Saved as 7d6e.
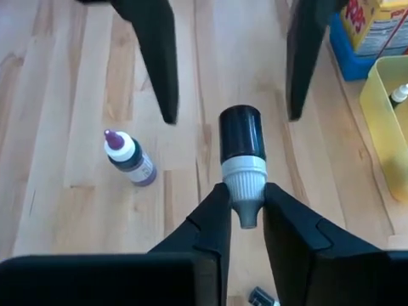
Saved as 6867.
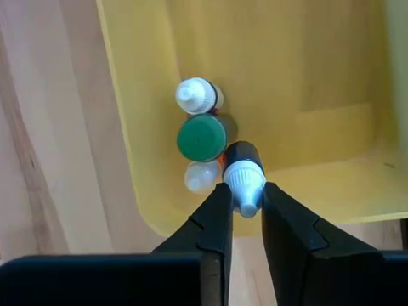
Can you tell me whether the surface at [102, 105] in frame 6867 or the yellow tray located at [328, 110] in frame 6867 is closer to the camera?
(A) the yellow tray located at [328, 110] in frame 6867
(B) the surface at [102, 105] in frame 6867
(A) the yellow tray located at [328, 110] in frame 6867
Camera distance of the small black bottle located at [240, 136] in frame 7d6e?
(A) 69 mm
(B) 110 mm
(B) 110 mm
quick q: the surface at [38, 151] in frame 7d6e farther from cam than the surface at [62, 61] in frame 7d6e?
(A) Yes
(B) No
(B) No
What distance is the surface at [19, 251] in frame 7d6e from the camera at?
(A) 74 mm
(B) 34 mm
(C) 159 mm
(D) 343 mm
(D) 343 mm
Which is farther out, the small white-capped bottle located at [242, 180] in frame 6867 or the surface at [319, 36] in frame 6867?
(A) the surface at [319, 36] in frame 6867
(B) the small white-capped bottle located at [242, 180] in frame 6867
(A) the surface at [319, 36] in frame 6867
